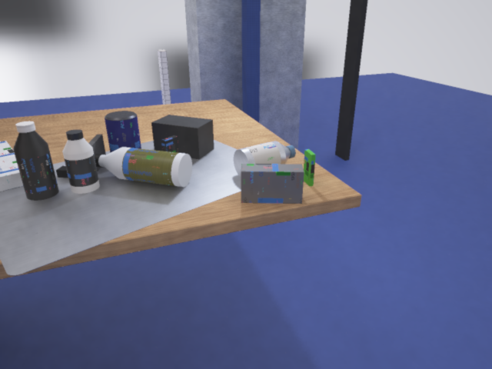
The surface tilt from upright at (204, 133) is 0 deg.
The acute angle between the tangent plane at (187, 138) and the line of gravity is 0 deg.
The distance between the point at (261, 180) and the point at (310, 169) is 127 mm.
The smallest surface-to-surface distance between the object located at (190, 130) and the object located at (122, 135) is 34 mm.
